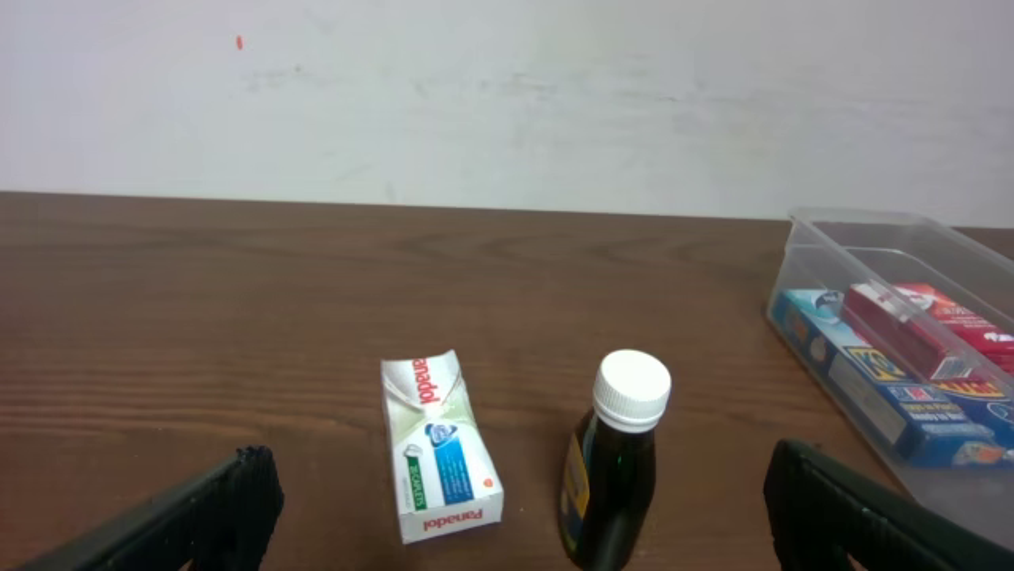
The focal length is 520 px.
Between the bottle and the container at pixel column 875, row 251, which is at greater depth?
the container

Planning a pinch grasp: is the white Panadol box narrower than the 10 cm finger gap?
yes

